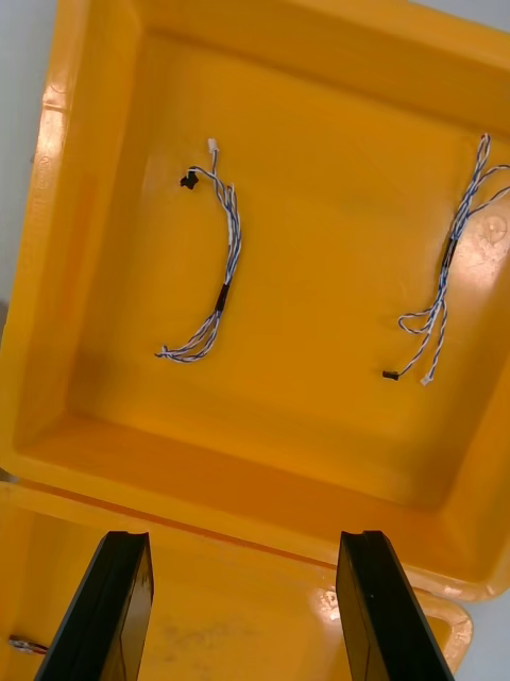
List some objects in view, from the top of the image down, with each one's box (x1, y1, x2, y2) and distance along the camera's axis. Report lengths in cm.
yellow plastic bin: [0, 0, 510, 599]; 26.9 cm
blue white cable: [382, 133, 510, 385]; 28.5 cm
blue white cable: [155, 139, 242, 364]; 30.1 cm
yellow plastic bin: [0, 483, 473, 681]; 35.0 cm

